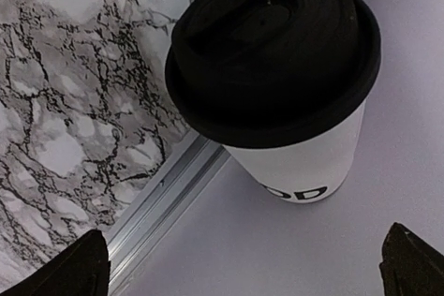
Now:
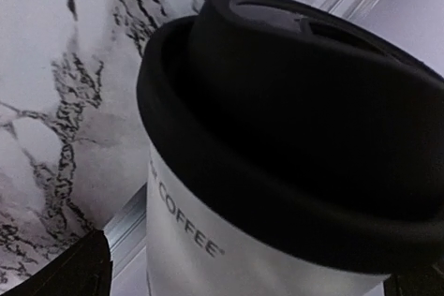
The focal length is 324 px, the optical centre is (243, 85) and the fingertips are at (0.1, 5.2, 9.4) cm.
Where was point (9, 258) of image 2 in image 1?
[150, 120]
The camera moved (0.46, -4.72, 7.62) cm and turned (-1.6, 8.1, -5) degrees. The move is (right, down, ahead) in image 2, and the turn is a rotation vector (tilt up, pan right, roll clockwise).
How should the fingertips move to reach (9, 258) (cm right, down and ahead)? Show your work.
In image 1: (150, 120)
Lens distortion: too large to triangulate
Estimated depth ≈ 7.5 cm
Right of the camera ≈ -7.6 cm
Down from the camera ≈ 5.6 cm
Offset = (right, down, depth) - fingertips = (-7.6, 5.6, 7.5) - (0.1, 5.2, 9.4) = (-7.7, 0.4, -1.9) cm
Would closing now pinch that exact spot? no
